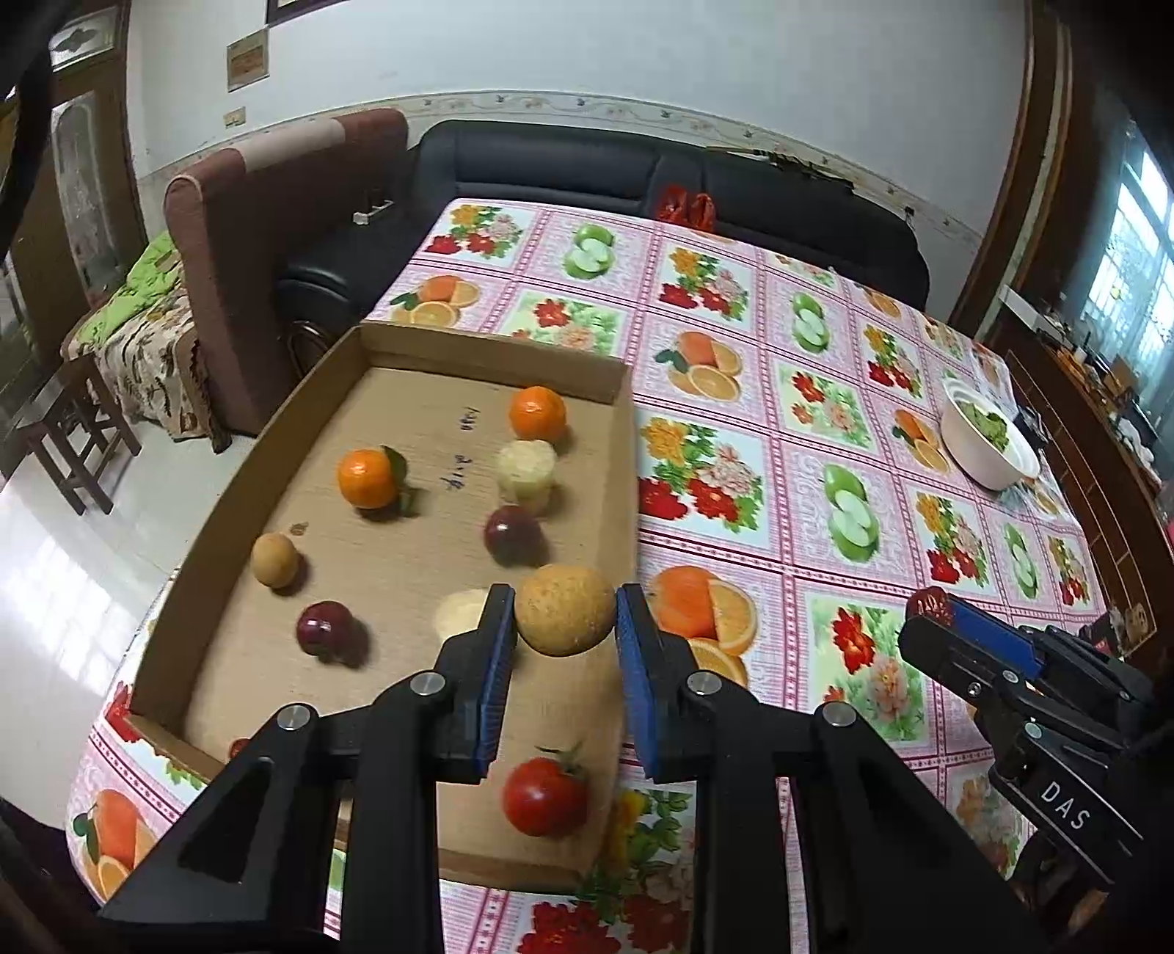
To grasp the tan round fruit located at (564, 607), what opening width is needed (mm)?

Approx. 26 mm.

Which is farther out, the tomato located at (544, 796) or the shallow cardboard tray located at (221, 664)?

The shallow cardboard tray.

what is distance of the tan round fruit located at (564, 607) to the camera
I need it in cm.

Approx. 10.9 cm.

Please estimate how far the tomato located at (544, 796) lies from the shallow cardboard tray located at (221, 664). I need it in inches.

Approx. 6.6 in.

